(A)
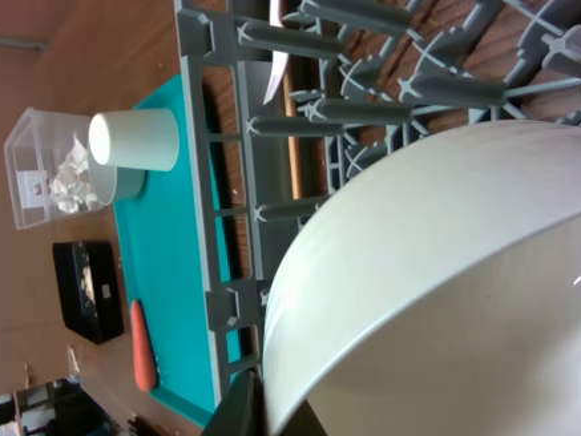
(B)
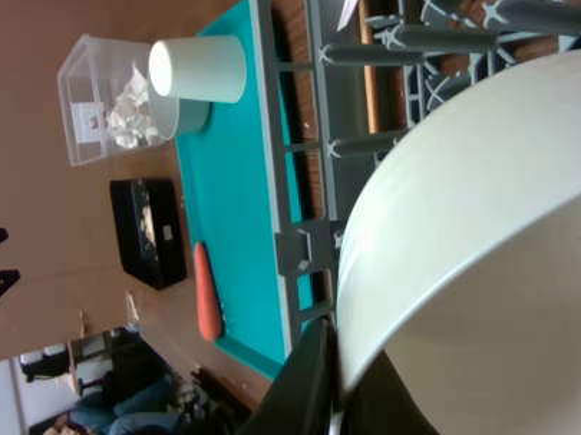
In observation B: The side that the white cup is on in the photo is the left.
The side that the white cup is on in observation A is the left.
